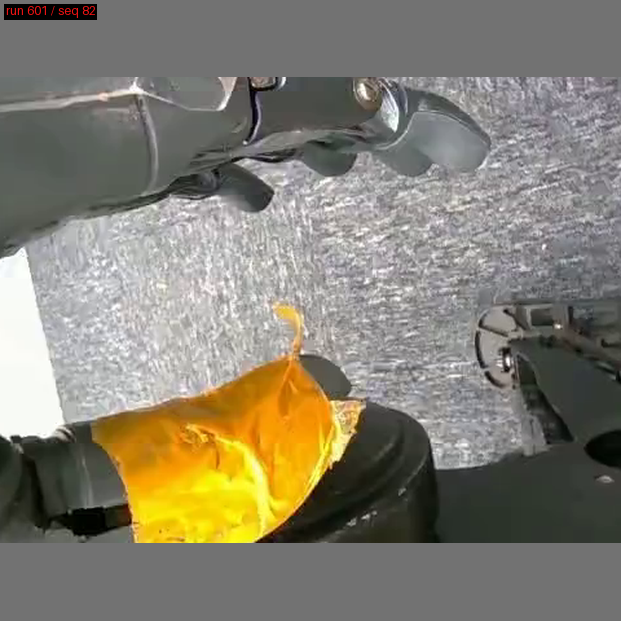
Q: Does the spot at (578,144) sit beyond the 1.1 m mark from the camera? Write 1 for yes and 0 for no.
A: 0
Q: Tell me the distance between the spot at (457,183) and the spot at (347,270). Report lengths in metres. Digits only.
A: 0.158
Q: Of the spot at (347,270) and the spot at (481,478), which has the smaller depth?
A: spot at (481,478)
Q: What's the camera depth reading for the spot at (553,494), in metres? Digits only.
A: 0.176
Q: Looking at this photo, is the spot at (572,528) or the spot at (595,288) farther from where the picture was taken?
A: spot at (595,288)
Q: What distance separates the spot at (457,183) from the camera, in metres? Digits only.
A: 0.544
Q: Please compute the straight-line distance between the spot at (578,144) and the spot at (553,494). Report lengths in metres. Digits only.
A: 0.394
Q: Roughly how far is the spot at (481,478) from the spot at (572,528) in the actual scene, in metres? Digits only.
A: 0.039
